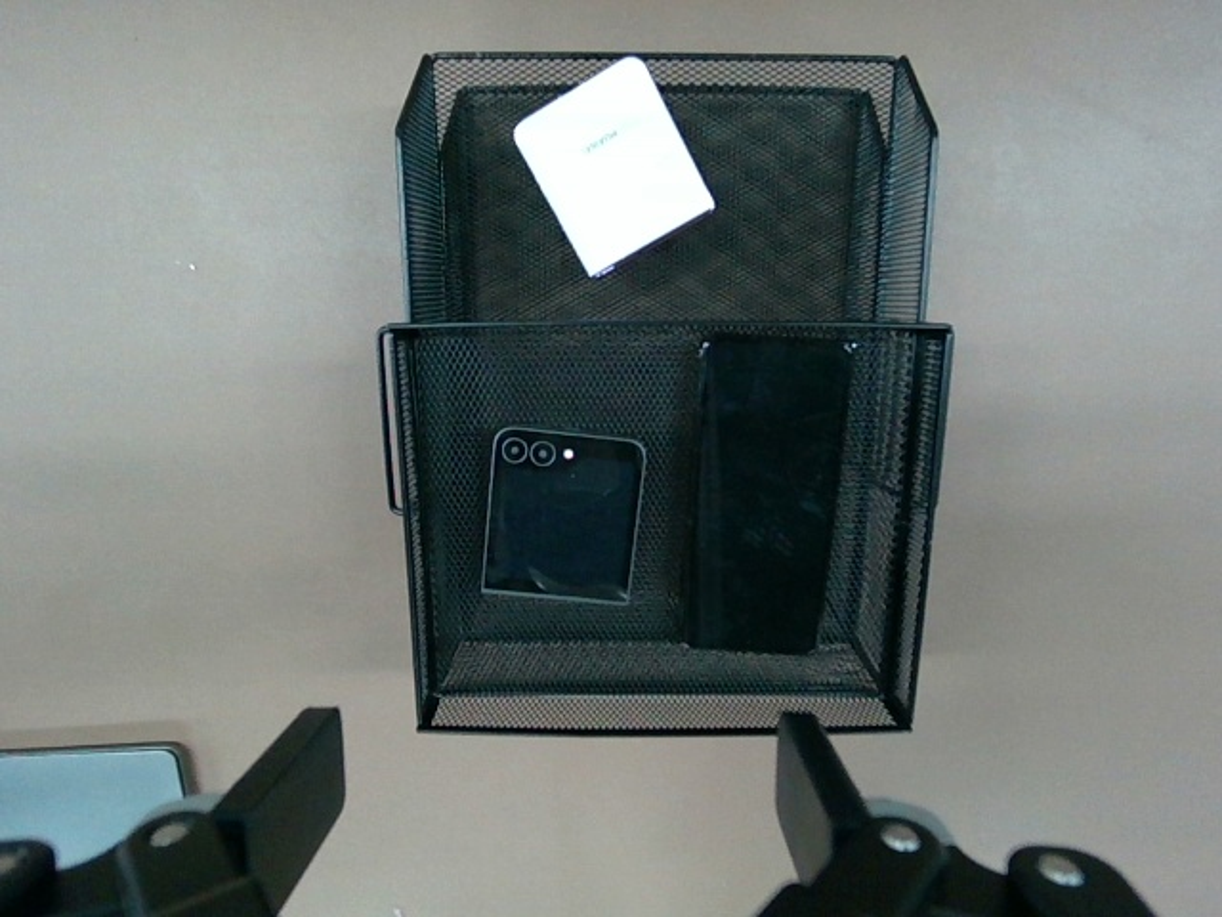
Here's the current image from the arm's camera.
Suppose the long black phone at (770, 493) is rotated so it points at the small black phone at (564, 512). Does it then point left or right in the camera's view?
Left

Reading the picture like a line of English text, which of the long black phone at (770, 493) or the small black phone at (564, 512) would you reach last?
The long black phone

